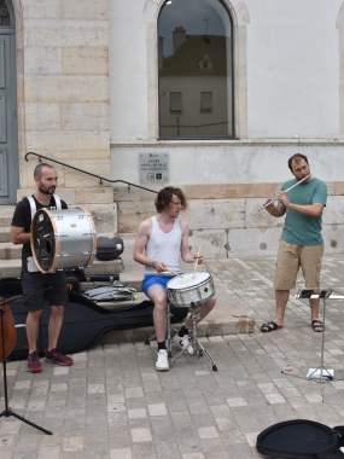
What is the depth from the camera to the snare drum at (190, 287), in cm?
573.0
